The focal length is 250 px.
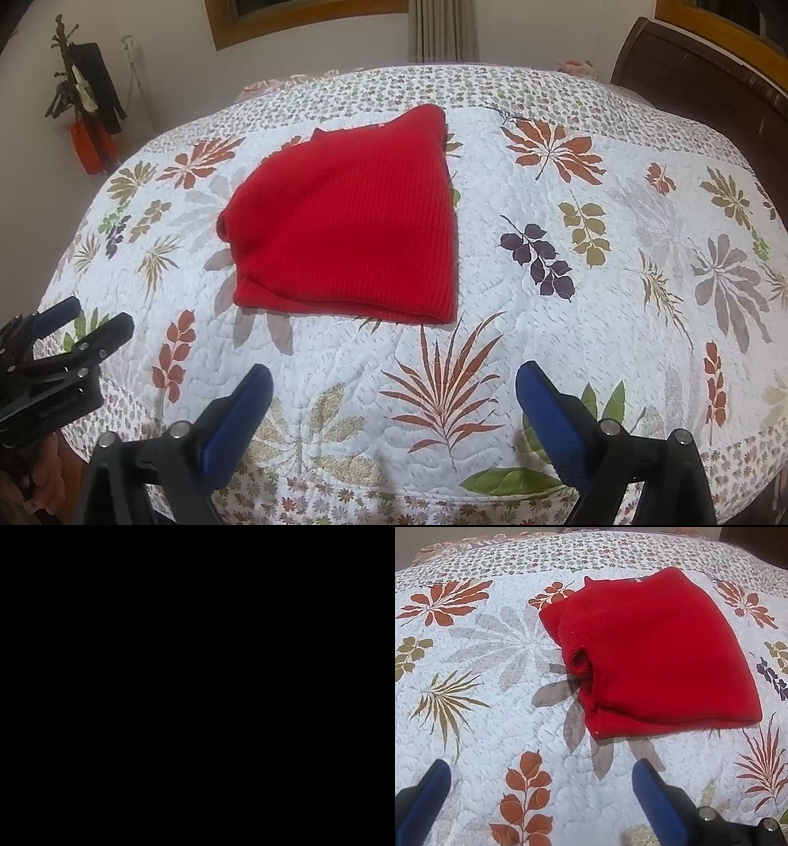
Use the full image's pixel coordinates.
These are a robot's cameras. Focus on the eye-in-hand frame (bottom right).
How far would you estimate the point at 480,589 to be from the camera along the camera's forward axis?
392 millimetres

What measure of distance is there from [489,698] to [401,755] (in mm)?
120

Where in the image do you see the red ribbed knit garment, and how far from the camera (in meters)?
[656, 656], 0.245 meters

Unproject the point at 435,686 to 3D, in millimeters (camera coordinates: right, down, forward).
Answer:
(-184, -1, 259)

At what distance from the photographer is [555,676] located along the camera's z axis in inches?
11.32

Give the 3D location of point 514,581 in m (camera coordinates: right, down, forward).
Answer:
(-0.131, -0.190, 0.412)

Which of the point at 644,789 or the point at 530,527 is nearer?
the point at 644,789

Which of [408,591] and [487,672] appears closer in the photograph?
[487,672]

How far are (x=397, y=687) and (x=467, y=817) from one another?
18.4 cm

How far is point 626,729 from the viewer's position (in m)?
0.238

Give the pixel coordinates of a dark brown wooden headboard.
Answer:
[787,537]

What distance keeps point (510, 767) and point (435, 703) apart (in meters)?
0.119

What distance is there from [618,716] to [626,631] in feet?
0.273

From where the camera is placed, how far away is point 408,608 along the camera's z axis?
1.139ft

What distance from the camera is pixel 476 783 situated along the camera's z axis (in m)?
0.206

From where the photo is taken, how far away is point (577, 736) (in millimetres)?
248

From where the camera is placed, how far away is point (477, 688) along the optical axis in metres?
0.265

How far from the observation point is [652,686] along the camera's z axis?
0.783 ft

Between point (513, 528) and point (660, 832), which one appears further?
point (513, 528)
